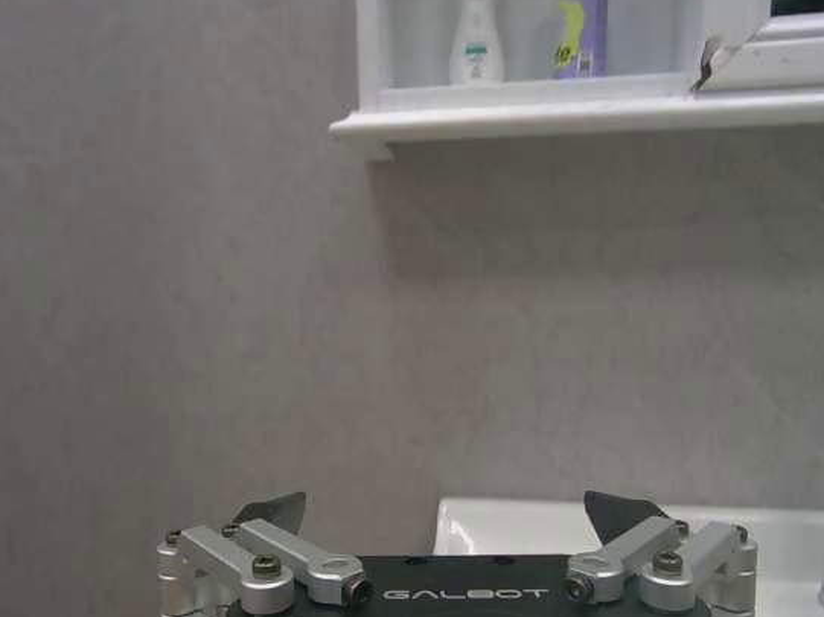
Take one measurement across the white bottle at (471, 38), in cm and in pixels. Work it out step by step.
Physical span ≈ 3.7 cm
Opposite edges: (456, 38), (498, 38)
Apparent span = 498 − 456 = 42 px
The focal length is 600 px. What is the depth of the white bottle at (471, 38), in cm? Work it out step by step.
Depth = focal length × physical span / apparent span = 600 × 3.7 / 42 = 52.9 cm
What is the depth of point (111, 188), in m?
0.650
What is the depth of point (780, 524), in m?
0.598
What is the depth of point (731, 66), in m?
0.447
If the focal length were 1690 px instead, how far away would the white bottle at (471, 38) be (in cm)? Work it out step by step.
Depth = focal length × physical span / apparent span = 1690 × 3.7 / 42 = 148.9 cm
